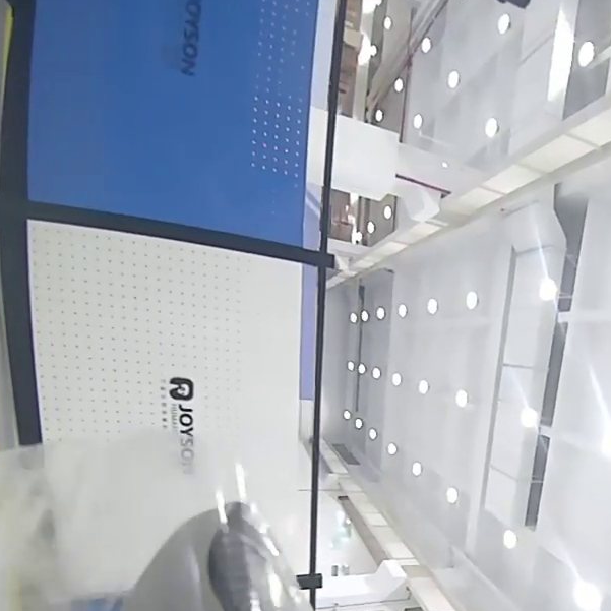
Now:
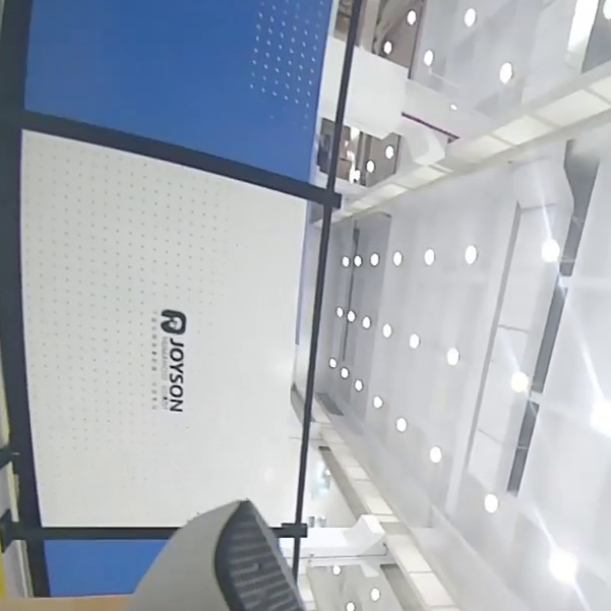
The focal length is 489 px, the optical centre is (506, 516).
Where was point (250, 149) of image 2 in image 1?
[247, 222]
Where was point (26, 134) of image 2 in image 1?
[32, 223]
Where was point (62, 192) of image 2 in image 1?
[73, 276]
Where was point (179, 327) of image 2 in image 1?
[187, 394]
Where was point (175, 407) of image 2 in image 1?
[187, 470]
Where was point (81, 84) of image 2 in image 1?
[85, 174]
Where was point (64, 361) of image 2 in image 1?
[82, 433]
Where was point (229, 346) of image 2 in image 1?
[237, 406]
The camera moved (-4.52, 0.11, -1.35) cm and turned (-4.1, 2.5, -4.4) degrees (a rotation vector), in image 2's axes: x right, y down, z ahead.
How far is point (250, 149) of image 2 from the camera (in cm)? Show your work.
In image 1: (247, 222)
Lens distortion: too large to triangulate
Estimated depth ≈ 173.1 cm
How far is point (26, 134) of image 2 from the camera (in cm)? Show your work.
In image 1: (32, 223)
Lens distortion: too large to triangulate
Estimated depth ≈ 143.9 cm
